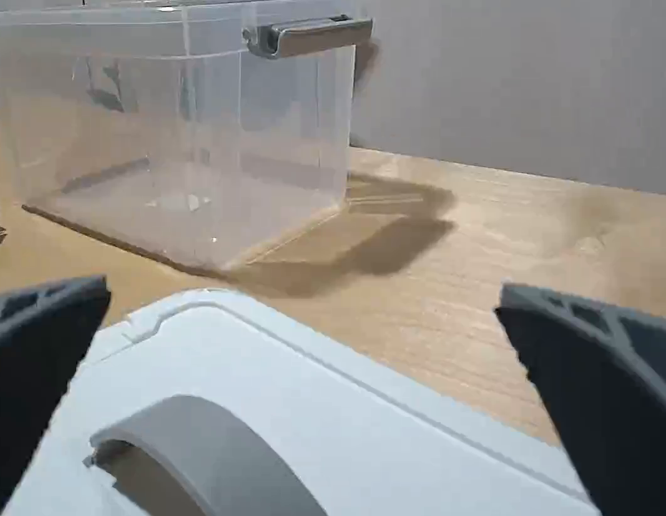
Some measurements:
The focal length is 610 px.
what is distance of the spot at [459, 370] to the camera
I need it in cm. 28.8
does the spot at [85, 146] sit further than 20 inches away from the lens nope
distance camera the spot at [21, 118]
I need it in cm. 43.3
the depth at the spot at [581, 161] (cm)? 149.0
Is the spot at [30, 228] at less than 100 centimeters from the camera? yep
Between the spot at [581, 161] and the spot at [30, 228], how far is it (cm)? 135.7
